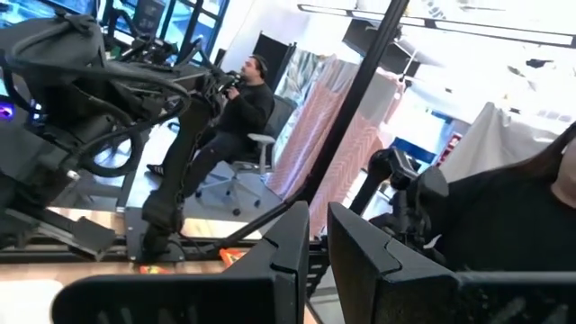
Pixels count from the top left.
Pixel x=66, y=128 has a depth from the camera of 10.6 inches.
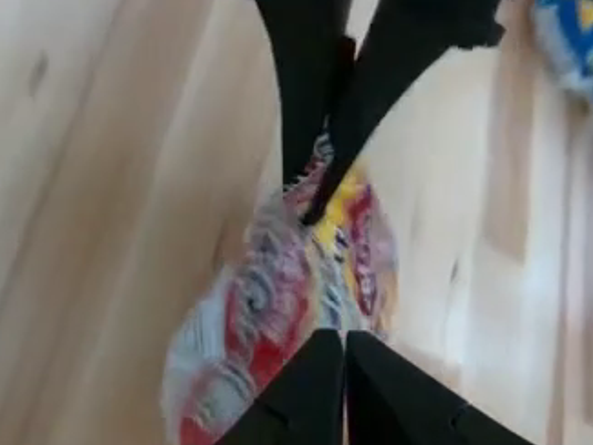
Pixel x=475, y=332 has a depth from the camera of 12.1 inches.
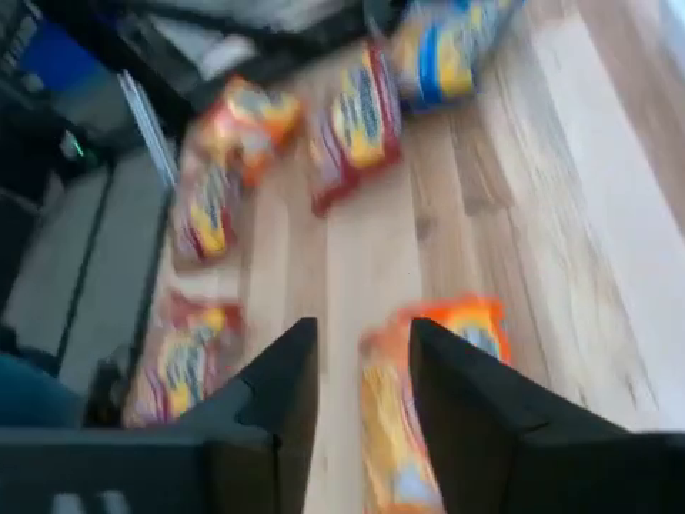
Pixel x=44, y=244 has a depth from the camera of 93.9 inches.
